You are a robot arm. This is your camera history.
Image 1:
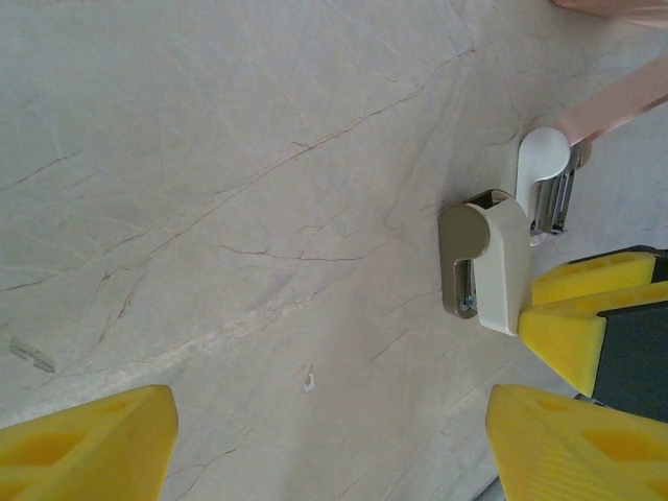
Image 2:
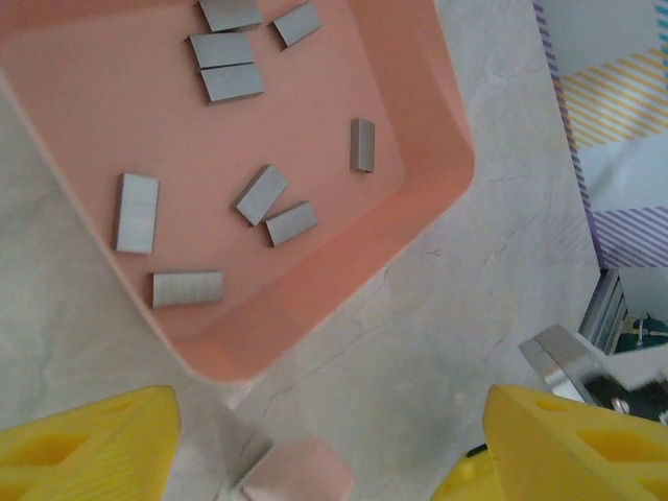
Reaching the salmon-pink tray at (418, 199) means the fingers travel 4.8 cm right, 0.1 cm up and 14.1 cm forward.
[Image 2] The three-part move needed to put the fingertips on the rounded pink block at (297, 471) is 1.0 cm left, 3.7 cm down and 1.1 cm forward.
